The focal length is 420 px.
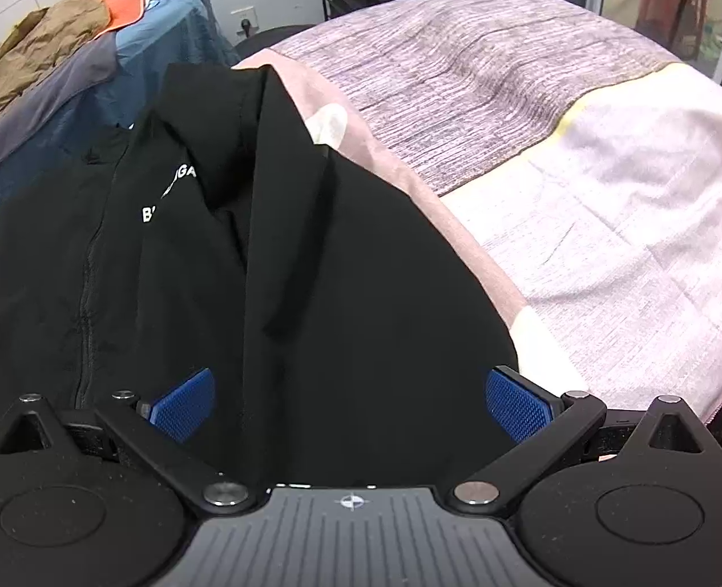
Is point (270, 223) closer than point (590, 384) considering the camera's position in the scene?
No

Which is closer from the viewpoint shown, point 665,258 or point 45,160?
point 665,258

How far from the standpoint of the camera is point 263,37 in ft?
3.514

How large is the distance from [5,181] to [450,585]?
3.750 feet

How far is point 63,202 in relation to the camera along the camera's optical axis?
42.1 cm

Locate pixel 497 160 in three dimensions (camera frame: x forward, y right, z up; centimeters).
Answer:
(36.7, 12.8, 12.2)

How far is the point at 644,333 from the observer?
10.22 inches

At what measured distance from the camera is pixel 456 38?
44.2cm

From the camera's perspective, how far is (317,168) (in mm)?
359

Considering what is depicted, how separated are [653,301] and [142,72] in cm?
94.1

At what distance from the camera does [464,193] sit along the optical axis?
353 millimetres

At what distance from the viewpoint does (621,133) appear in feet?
1.059

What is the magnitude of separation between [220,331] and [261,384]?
2.28 inches

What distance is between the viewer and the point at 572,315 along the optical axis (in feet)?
0.919

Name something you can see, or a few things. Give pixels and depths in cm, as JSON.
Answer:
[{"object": "black jacket", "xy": [234, 262], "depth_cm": 33.8}]

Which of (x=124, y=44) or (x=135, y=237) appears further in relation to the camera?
(x=124, y=44)

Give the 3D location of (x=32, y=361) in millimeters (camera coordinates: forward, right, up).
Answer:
(317, -315, -72)

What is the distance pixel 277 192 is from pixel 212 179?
85 mm
